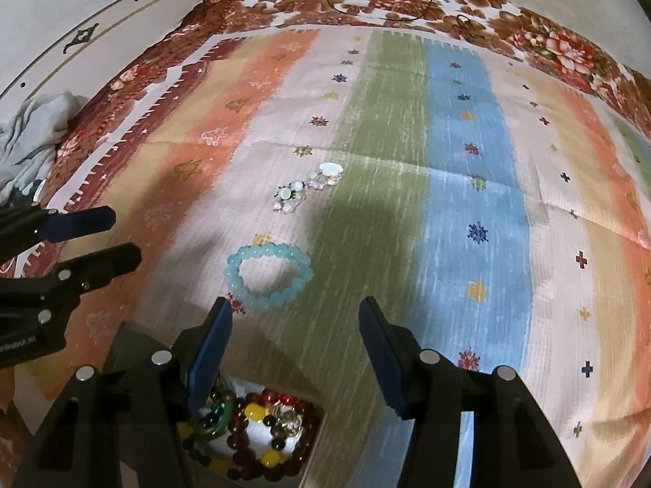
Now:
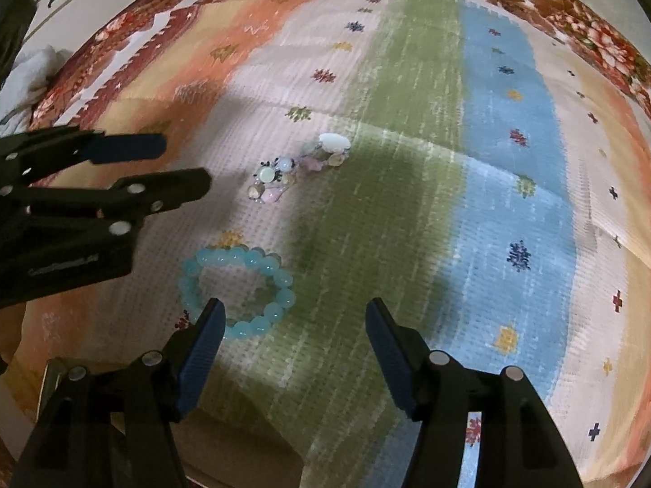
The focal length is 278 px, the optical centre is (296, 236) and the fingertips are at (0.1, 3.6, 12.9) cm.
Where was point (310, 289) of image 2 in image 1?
[323, 267]
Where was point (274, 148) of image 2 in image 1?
[287, 176]
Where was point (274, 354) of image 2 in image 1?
[301, 314]
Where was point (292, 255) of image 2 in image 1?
[308, 246]
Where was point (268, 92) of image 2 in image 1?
[278, 136]
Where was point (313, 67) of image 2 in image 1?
[311, 114]
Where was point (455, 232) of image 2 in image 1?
[424, 220]
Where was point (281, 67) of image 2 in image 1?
[286, 116]
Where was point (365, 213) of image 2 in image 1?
[357, 214]
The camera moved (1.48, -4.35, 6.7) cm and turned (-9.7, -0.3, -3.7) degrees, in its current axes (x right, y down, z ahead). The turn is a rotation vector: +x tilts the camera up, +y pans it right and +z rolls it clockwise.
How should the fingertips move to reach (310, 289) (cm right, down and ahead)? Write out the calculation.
In image 1: (323, 267)
Lens distortion: small
Corrected for the turn = (323, 267) rotated by (9.7, 0.3, 3.7) degrees = (324, 222)
Disparity in y = 222 - 289 = -67 px
Pixels from centre = 222 - 236 = -14 px
Depth = (focal length * move down - pixels from centre * move ahead) / disparity = (278 * (-4.35) - (-14) * 6.7) / (-67) = (-1209.3 - (-93.8)) / (-67) = -1115.5 / (-67) = 16.6 cm
Right of the camera = (x - centre x) * depth / focal length = (310 - 296) * 16.6 / 278 = 0.8 cm
Down from the camera = (y - centre y) * depth / focal length = (289 - 236) * 16.6 / 278 = 3.2 cm
Offset = (right, down, depth) - fingertips = (0.8, 3.2, 16.6) - (0.1, 3.6, 12.9) = (0.7, -0.4, 3.7) cm
Between the fingers? no
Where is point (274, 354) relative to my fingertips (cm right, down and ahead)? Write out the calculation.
In image 1: (301, 314)
Lens distortion: small
Corrected for the turn = (301, 314) rotated by (9.7, 0.3, 3.7) degrees = (299, 265)
Disparity in y = 265 - 354 = -89 px
Pixels from centre = 265 - 236 = 29 px
Depth = (focal length * move down - pixels from centre * move ahead) / disparity = (278 * (-4.35) - 29 * 6.7) / (-89) = (-1209.3 - 194.3) / (-89) = -1403.6 / (-89) = 15.8 cm
Right of the camera ≈ -1.4 cm
Down from the camera ≈ 7.2 cm
Offset = (right, down, depth) - fingertips = (-1.4, 7.2, 15.8) - (0.1, 3.6, 12.9) = (-1.5, 3.6, 2.9) cm
Between the fingers? no
